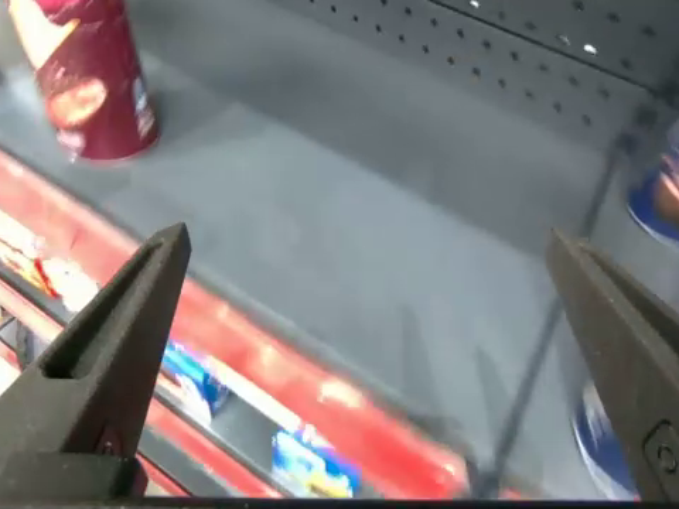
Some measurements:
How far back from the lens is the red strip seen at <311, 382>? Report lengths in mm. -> approx. 249 millimetres
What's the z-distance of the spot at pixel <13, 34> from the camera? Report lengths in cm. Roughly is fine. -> approx. 37 centimetres
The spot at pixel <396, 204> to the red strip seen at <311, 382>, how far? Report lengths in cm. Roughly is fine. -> approx. 14 centimetres
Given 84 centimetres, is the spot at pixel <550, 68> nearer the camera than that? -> yes
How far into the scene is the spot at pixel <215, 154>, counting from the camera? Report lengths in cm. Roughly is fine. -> approx. 33 centimetres
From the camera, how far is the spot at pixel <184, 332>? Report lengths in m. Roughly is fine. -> approx. 0.28 metres
